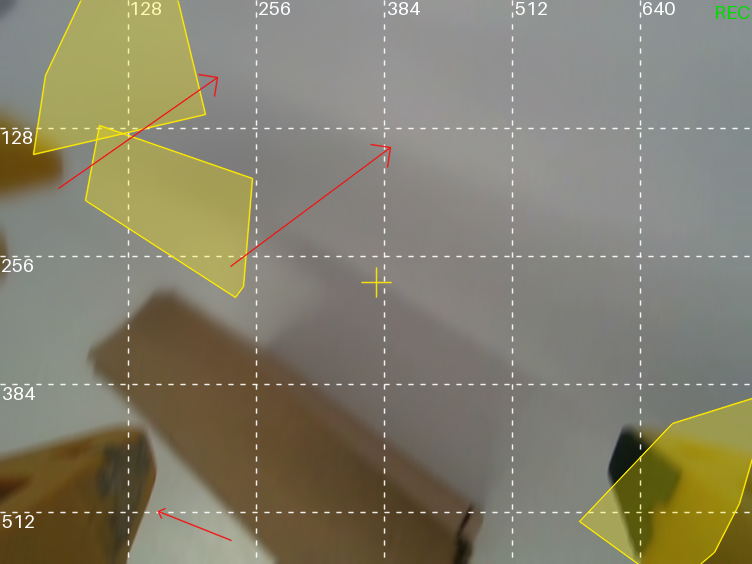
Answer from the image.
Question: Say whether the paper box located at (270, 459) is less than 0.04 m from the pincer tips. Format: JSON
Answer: {"answer": false}

